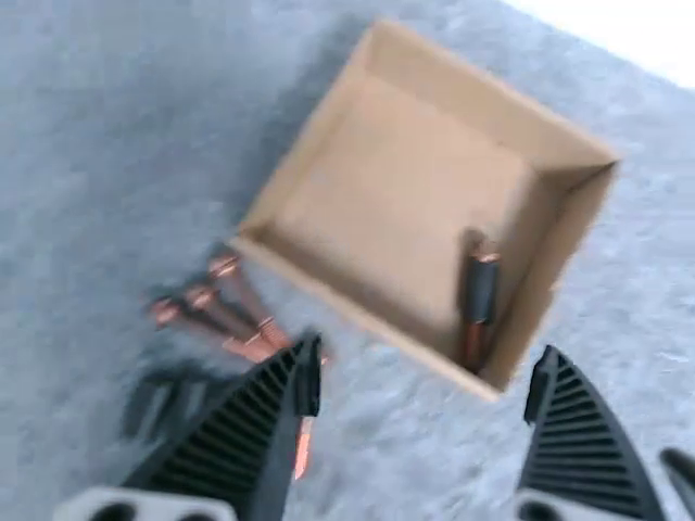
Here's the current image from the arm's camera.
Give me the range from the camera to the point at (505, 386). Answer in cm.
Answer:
23.7 centimetres
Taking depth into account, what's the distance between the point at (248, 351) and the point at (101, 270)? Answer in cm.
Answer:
9.8 centimetres
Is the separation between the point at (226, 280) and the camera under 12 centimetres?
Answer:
nope
